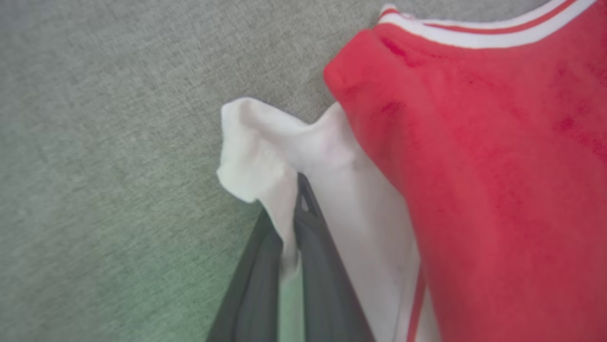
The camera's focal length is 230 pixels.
Question: How far back from the lens is pixel (x=240, y=94)? No need to be exact.
Answer: 9 cm

Question: In this picture, how far from the camera is pixel (x=141, y=329)? No need to be exact.
Answer: 9 cm

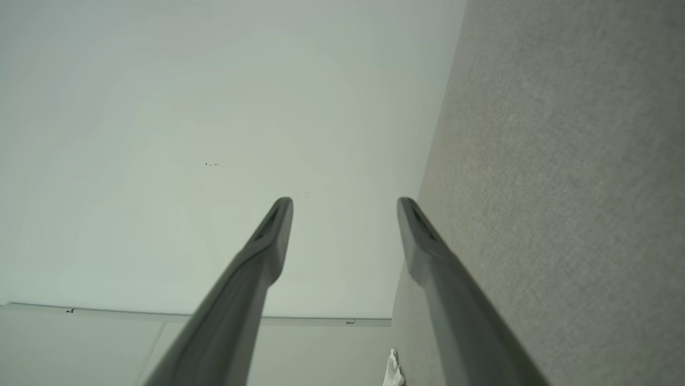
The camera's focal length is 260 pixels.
Question: How far back from the lens is pixel (x=251, y=197)? No need to be exact.
Answer: 75 cm

Question: In this picture, how far from the camera is pixel (x=447, y=150)? No need to be exact.
Answer: 35 cm

